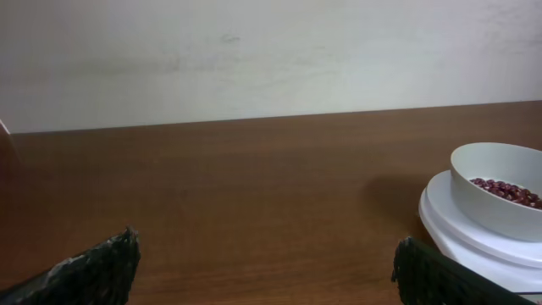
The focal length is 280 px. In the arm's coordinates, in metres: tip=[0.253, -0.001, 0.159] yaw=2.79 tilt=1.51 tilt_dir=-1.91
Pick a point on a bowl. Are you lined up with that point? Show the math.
Bowl: at (505, 162)
Spot straight below the gripper: below the picture
Error right in the picture ≈ 0.264 m
Error up in the picture ≈ 0.203 m
Picture right, in the arm's axes = (cos(yaw), sin(yaw)) = (cos(2.79), sin(2.79)) = (-0.939, 0.344)
Picture up, in the arm's axes = (-sin(yaw), cos(yaw)) = (-0.344, -0.939)
Move = error right × picture right + error up × picture up = 0.264 × (-0.939, 0.344) + 0.203 × (-0.344, -0.939) = (-0.318, -0.100) m
New position = tip + move = (0.253, -0.001) + (-0.318, -0.100) = (-0.065, -0.101) m
Length of the move = √((-0.318)² + (-0.100)²) = 0.333 m
Lined up (within 0.02 m)? 0.333 ≥ 0.02, so no
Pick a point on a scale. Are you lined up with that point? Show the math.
Scale: at (503, 257)
Spot straight below the gripper: below the picture
Error right in the picture ≈ 0.206 m
Error up in the picture ≈ 0.105 m
Picture right, in the arm's axes = (cos(yaw), sin(yaw)) = (cos(2.79), sin(2.79)) = (-0.939, 0.344)
Picture up, in the arm's axes = (-sin(yaw), cos(yaw)) = (-0.344, -0.939)
Move = error right × picture right + error up × picture up = 0.206 × (-0.939, 0.344) + 0.105 × (-0.344, -0.939) = (-0.230, -0.028) m
New position = tip + move = (0.253, -0.001) + (-0.230, -0.028) = (0.023, -0.029) m
Length of the move = √((-0.230)² + (-0.028)²) = 0.232 m
Lined up (within 0.02 m)? 0.232 ≥ 0.02, so no
